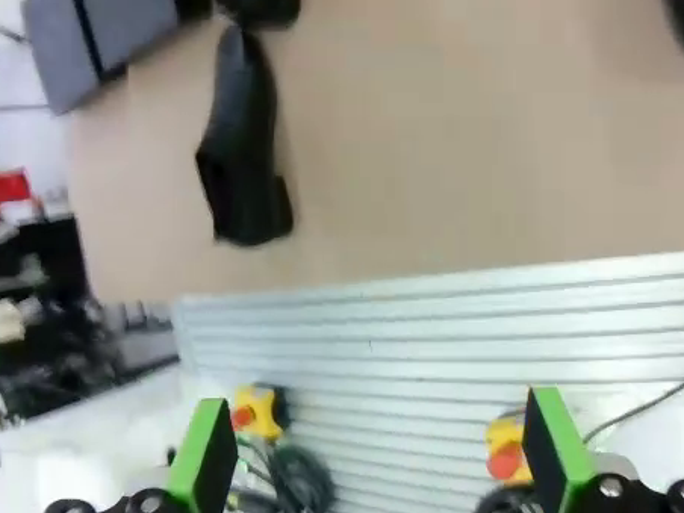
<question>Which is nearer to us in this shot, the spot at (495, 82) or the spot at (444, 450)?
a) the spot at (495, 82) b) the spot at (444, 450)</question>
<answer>a</answer>
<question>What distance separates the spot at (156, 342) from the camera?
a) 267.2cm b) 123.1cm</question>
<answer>a</answer>
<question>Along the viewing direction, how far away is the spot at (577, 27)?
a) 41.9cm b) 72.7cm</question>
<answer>a</answer>
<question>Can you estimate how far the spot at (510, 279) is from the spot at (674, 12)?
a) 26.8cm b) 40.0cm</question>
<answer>b</answer>
